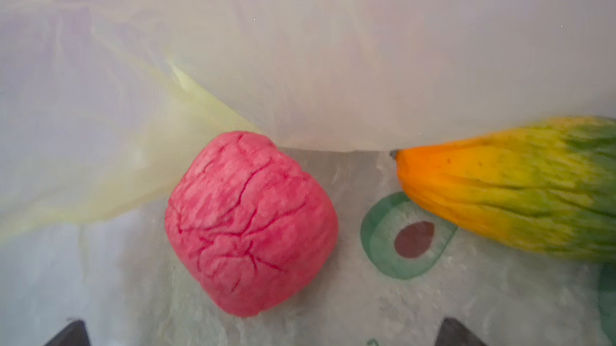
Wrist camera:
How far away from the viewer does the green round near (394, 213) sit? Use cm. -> Its depth is about 16.6 centimetres.
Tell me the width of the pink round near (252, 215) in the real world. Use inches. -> Somewhere near 2.3 inches.
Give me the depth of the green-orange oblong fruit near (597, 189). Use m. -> The depth is 0.112 metres.
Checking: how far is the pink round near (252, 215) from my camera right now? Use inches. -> Depth: 4.8 inches.
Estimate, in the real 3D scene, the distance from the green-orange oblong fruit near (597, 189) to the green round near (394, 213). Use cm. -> Roughly 7.2 centimetres.
